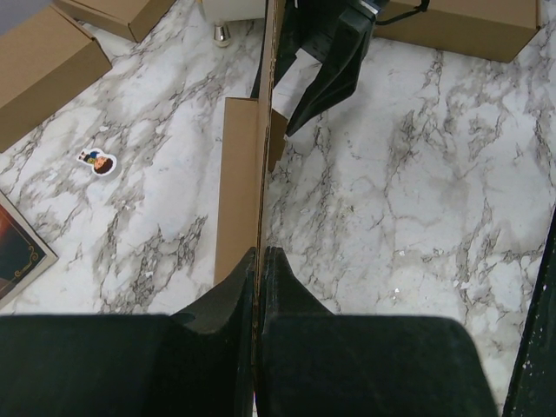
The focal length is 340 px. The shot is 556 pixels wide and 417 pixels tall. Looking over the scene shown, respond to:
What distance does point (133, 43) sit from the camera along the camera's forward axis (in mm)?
487

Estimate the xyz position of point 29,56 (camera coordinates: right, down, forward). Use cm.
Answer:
(-31.0, -19.3, 41.4)

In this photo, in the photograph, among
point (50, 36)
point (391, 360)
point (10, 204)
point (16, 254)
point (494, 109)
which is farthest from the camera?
point (494, 109)

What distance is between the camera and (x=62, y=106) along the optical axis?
0.449 metres

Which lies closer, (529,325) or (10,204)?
(529,325)

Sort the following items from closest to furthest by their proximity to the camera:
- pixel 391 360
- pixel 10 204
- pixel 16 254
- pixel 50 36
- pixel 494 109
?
pixel 391 360, pixel 16 254, pixel 10 204, pixel 50 36, pixel 494 109

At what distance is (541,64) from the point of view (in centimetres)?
49.0

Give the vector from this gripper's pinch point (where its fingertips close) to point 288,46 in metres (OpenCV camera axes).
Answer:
(0.014, -0.172, 0.163)

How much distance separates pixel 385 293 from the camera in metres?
0.381

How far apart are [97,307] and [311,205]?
0.873ft

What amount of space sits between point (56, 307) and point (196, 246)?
0.538 feet

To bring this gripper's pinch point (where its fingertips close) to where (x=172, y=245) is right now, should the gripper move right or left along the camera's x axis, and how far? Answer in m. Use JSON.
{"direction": "left", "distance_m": 0.118}

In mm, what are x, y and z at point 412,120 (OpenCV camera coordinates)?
(176, -124, 455)

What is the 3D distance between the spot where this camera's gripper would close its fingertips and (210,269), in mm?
251

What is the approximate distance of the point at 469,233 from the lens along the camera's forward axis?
40.6cm

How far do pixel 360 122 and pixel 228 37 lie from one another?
22.3cm

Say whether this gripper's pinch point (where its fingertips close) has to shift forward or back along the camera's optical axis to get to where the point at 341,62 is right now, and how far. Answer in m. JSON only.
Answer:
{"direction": "forward", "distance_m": 0.119}

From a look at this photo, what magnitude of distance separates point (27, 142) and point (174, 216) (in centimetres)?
22.2

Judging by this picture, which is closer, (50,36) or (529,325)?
(529,325)

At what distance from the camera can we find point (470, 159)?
43.8 cm

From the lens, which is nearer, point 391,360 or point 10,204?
point 391,360

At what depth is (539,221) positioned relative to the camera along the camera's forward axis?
16.24 inches

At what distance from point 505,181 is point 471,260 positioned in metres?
0.119

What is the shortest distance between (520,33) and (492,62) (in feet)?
0.170

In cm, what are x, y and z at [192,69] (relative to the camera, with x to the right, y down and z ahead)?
(-12.4, -20.1, 47.4)

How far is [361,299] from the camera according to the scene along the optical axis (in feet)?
1.241

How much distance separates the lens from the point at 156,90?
461 mm
